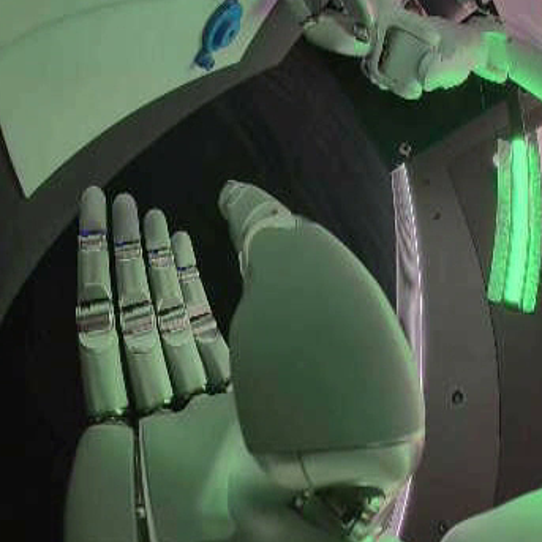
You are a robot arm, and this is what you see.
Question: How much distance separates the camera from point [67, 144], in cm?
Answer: Maybe 11.3 cm.

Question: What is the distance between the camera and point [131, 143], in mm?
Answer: Estimated at 233 mm.

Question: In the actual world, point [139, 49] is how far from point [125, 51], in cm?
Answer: Best guess: 1.7 cm.

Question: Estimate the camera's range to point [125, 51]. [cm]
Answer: 10.8 cm.

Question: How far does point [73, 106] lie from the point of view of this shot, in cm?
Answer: I'd estimate 9.6 cm.

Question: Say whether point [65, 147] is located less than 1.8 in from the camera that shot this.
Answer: No

